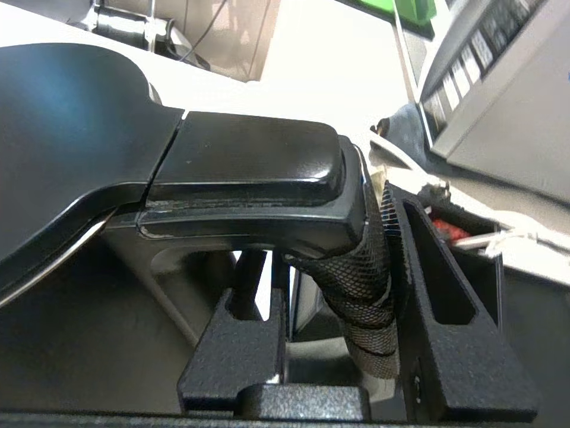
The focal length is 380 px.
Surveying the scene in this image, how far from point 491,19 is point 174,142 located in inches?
19.41

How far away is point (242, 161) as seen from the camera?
0.262 feet

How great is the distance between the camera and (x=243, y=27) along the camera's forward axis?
160.5cm

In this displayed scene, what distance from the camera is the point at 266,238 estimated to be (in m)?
0.080

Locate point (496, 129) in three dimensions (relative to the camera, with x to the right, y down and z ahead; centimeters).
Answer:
(26.5, -10.5, 46.0)

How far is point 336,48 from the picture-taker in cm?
69.4

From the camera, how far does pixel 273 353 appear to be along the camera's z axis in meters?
0.071

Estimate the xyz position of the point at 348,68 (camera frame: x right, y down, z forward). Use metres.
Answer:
(0.113, -0.257, 0.669)

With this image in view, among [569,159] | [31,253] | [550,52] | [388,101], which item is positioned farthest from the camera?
[388,101]

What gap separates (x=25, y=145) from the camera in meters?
0.087

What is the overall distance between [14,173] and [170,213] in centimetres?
3.4

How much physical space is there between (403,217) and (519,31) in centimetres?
39.9

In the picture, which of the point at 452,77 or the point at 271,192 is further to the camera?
the point at 452,77

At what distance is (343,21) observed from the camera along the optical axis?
75.7 cm

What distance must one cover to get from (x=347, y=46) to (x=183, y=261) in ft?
2.321

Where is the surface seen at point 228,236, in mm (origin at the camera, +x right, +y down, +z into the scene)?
(-12, 5, 80)

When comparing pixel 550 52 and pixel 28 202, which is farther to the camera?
pixel 550 52

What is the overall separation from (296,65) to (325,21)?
19.1 cm

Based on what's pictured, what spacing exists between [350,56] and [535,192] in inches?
15.23

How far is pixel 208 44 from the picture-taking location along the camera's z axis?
5.530 feet

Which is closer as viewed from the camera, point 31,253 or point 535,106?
point 31,253

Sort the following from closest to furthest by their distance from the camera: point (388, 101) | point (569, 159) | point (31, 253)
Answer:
point (31, 253)
point (569, 159)
point (388, 101)

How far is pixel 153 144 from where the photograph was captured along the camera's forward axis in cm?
8.5
